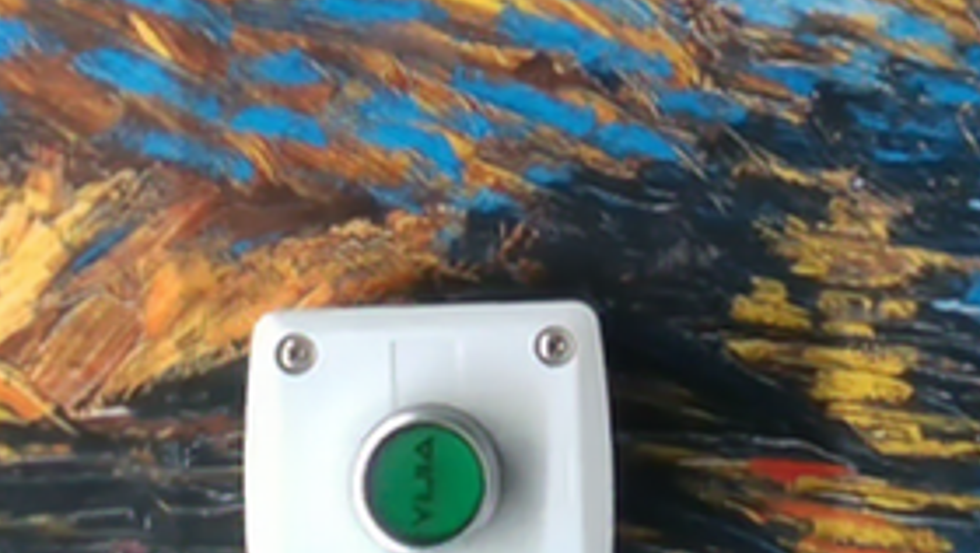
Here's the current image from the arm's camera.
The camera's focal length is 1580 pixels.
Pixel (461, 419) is eight centimetres above the work surface.
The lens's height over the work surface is thirty-nine centimetres.
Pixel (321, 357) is seven centimetres above the work surface.
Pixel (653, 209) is zero centimetres above the work surface.
